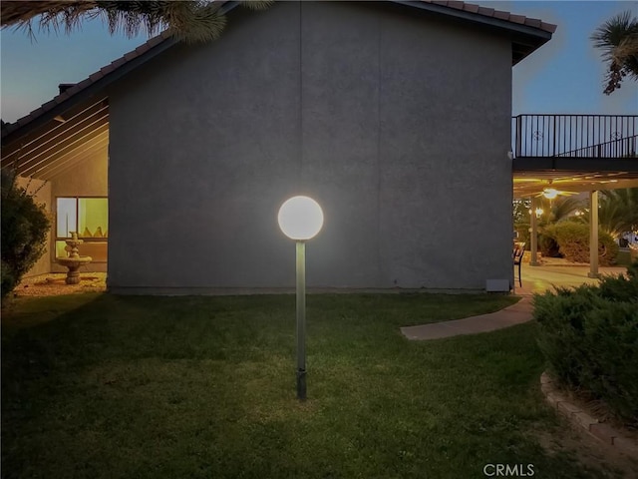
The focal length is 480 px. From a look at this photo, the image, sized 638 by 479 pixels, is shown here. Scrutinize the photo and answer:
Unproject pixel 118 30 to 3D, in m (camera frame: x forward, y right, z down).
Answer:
(5.04, -2.13, -2.21)

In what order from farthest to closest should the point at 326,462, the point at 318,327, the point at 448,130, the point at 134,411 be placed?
the point at 448,130, the point at 318,327, the point at 134,411, the point at 326,462

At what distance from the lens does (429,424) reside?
3666 millimetres

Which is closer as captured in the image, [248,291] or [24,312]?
[24,312]

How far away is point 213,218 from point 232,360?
190 inches

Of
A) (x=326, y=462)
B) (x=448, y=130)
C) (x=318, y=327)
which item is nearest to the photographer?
(x=326, y=462)

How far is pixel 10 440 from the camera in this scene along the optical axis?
135 inches

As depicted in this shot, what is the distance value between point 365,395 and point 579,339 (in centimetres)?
182

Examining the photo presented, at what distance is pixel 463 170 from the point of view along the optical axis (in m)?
9.52

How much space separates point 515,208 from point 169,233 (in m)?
29.1

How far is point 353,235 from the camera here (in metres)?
9.59

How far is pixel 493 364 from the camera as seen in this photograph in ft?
16.5

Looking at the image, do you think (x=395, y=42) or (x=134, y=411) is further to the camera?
(x=395, y=42)

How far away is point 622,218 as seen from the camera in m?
18.8

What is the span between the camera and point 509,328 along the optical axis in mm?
6633

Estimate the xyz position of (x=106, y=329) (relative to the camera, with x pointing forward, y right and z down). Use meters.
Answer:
(6.66, -2.98, 1.26)

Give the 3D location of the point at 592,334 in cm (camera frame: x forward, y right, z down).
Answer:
(358, 206, 72)

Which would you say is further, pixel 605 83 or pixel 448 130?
pixel 448 130

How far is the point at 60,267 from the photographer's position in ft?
44.3

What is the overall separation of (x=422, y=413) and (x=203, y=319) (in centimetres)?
430

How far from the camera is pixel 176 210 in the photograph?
9.60 m

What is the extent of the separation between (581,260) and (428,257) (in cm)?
1108

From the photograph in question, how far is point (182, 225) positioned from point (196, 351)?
452cm
